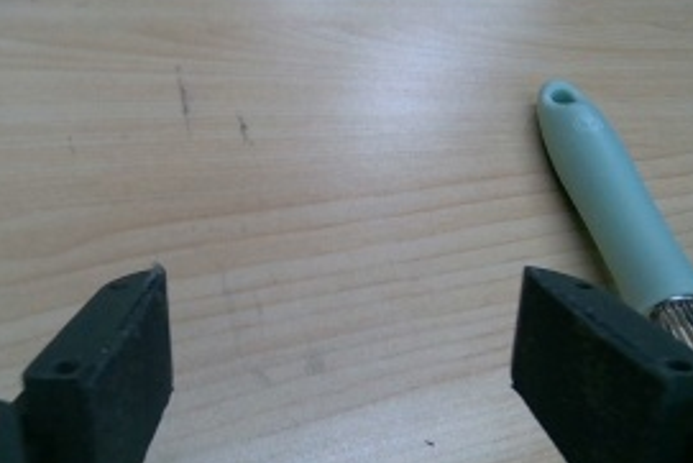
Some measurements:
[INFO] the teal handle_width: 2.3cm
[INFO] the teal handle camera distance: 17.2cm
